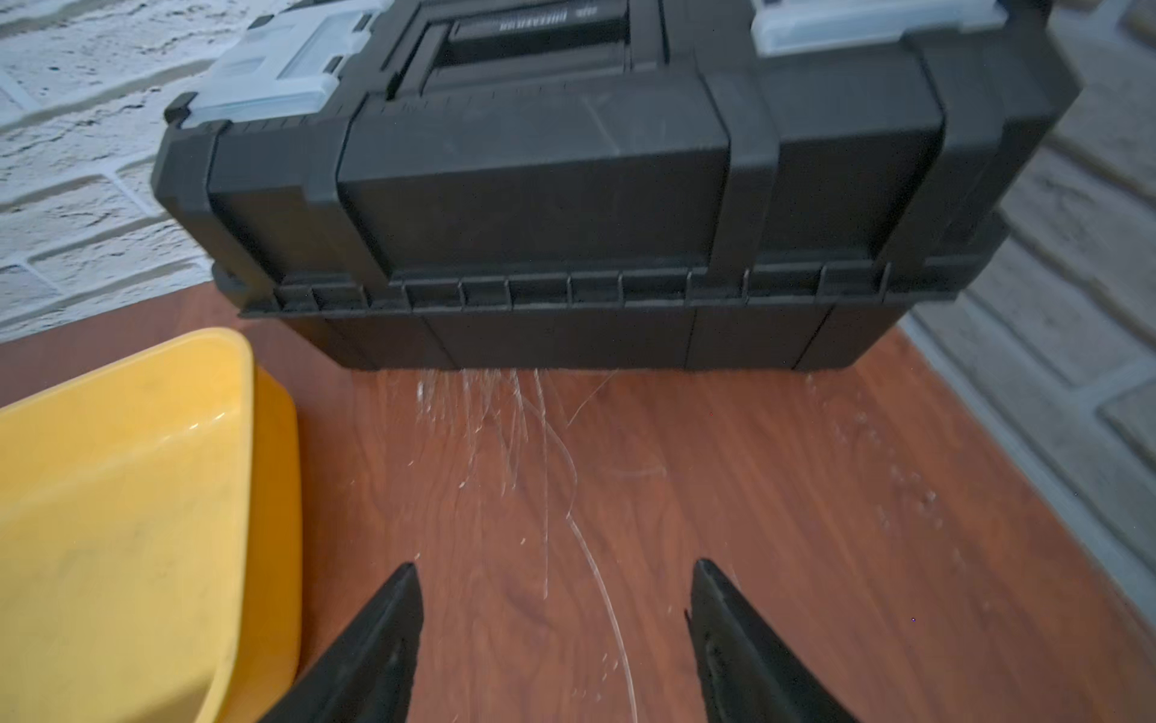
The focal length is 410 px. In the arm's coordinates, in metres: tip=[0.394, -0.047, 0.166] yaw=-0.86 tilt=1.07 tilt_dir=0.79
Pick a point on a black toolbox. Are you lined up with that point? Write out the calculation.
Black toolbox: at (560, 184)
Where the gripper would land if lowered straight down: (602, 626)
Gap right in the image ≈ -0.003 m
Gap up in the image ≈ 0.139 m
Image right, in the arm's axes = (cos(yaw), sin(yaw)) = (cos(-0.86), sin(-0.86)) = (0.652, -0.758)
Image up, in the arm's axes = (-sin(yaw), cos(yaw)) = (0.758, 0.652)
Move = gap right × image right + gap up × image up = -0.003 × (0.652, -0.758) + 0.139 × (0.758, 0.652) = (0.103, 0.093) m
Target = tip + move = (0.394, -0.047) + (0.103, 0.093) = (0.497, 0.046) m
Length of the move = √(0.103² + 0.093²) = 0.139 m
Lined up (within 0.02 m)? 0.139 ≥ 0.02, so no
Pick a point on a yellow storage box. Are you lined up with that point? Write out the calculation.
Yellow storage box: at (150, 473)
Where the gripper would land if lowered straight down: (602, 626)
Gap right in the image ≈ -0.341 m
Gap up in the image ≈ 0.091 m
Image right, in the arm's axes = (cos(yaw), sin(yaw)) = (cos(-0.86), sin(-0.86)) = (0.652, -0.758)
Image up, in the arm's axes = (-sin(yaw), cos(yaw)) = (0.758, 0.652)
Move = gap right × image right + gap up × image up = -0.341 × (0.652, -0.758) + 0.091 × (0.758, 0.652) = (-0.153, 0.318) m
Target = tip + move = (0.394, -0.047) + (-0.153, 0.318) = (0.241, 0.271) m
Length of the move = √((-0.153)² + 0.318²) = 0.353 m
Lined up (within 0.02 m)? 0.353 ≥ 0.02, so no
